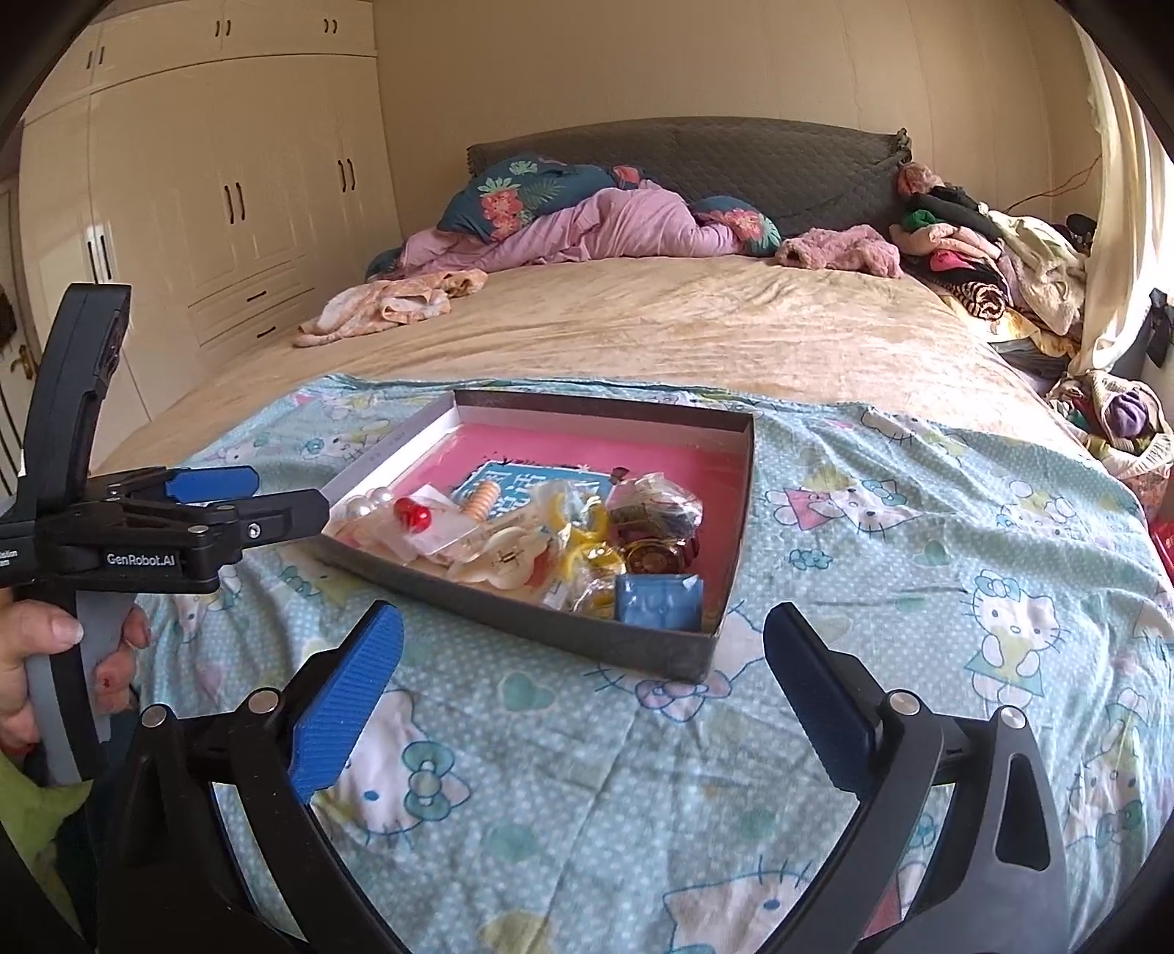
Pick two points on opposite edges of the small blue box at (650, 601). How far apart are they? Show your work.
Actual span: about 4.3 cm
Opposite edges: (615, 600), (702, 603)
Span in the image = sqrt((702 - 615)^2 + (603 - 600)^2) = 87 px
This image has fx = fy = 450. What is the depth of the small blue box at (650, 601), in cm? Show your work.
Depth = focal length * actual span / span in the image = 450 * 4.3 / 87 = 22.2 cm
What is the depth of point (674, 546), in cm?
24.3
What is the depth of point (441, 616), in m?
0.252
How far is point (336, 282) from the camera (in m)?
2.170
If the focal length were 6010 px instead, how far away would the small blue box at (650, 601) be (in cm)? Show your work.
Depth = focal length * actual span / span in the image = 6010 * 4.3 / 87 = 297.0 cm
